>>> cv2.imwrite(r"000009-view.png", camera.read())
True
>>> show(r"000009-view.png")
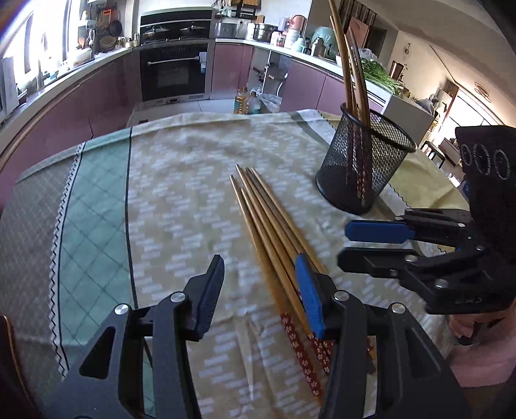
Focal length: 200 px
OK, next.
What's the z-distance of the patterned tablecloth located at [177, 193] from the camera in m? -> approx. 0.184 m
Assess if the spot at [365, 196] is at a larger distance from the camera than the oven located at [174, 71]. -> no
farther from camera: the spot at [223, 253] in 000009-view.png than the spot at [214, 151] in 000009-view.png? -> no
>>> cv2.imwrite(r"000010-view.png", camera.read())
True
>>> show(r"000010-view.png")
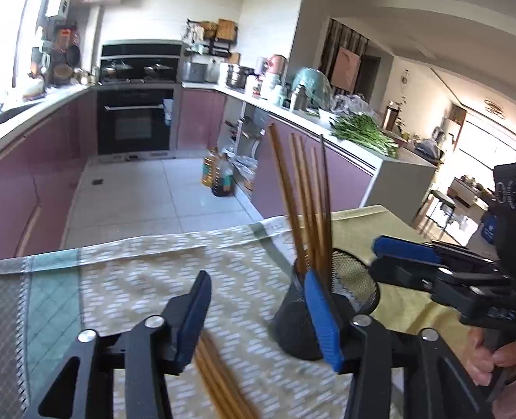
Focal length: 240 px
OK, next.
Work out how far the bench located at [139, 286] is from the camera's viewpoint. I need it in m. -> approx. 0.253 m
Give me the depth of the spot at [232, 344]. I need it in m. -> approx. 0.223 m
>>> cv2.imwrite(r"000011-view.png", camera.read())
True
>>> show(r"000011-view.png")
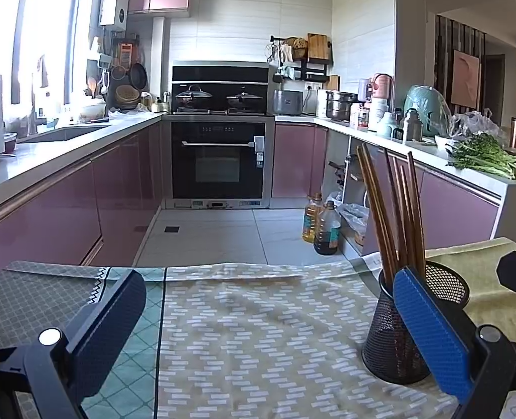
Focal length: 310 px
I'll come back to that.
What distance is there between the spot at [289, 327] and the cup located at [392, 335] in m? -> approx. 0.125 m
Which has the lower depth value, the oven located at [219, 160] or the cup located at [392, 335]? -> the cup
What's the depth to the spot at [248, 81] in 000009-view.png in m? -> approx. 1.854 m
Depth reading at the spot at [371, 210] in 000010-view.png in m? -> approx. 0.554 m
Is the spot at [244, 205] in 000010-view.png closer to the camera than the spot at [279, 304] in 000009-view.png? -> no
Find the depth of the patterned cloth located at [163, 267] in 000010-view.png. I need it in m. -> approx. 0.286 m
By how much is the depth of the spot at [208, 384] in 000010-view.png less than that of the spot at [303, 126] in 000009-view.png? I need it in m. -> 0.146 m
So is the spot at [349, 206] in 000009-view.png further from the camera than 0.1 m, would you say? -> yes
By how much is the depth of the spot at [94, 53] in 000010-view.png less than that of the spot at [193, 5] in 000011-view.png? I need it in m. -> 0.754 m
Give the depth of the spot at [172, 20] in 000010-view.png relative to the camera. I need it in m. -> approx. 1.917 m
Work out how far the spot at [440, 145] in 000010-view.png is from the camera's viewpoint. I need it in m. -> approx. 4.736 m
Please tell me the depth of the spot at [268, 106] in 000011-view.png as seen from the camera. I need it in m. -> approx. 2.646 m
